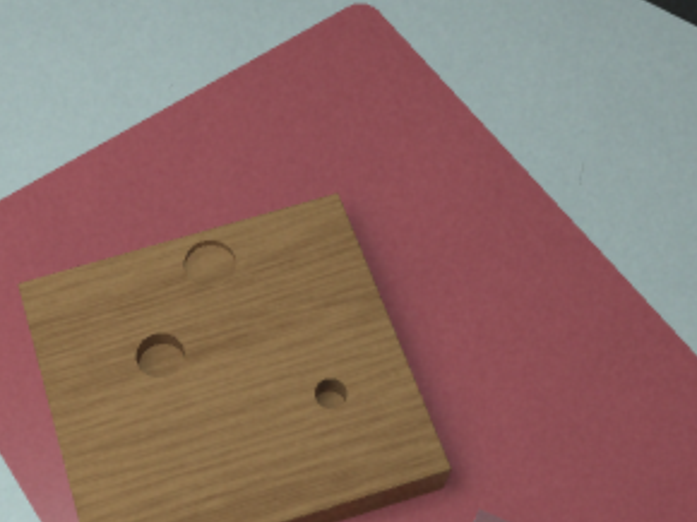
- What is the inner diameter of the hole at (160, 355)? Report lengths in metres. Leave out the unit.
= 0.021
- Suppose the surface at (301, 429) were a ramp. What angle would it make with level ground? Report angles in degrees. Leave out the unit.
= 0
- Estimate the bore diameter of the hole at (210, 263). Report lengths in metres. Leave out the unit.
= 0.023
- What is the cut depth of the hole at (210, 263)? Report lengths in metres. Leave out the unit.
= 0.005
